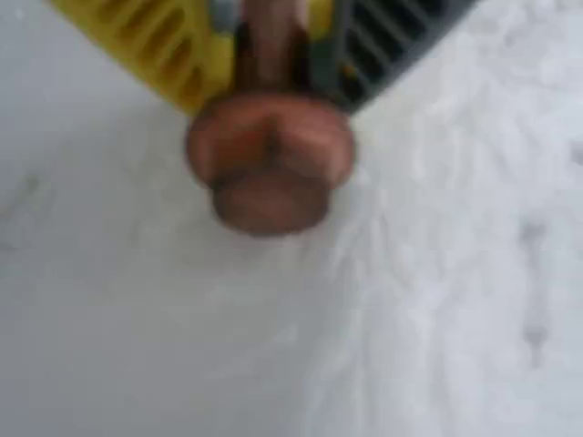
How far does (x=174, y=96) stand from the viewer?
0.090 metres

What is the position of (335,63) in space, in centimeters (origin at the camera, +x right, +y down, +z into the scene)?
(1.1, -3.0, 8.4)

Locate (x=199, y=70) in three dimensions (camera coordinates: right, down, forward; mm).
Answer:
(-18, -31, 90)

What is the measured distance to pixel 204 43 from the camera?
3.10 inches

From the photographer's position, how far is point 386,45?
0.077m

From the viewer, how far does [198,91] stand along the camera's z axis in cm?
9.2

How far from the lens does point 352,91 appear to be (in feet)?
0.305

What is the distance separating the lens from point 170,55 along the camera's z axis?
0.084 meters

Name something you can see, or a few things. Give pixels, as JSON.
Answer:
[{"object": "copper bolt", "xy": [271, 164]}]

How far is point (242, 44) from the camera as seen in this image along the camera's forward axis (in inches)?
3.31

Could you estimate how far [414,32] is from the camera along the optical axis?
7.1 centimetres
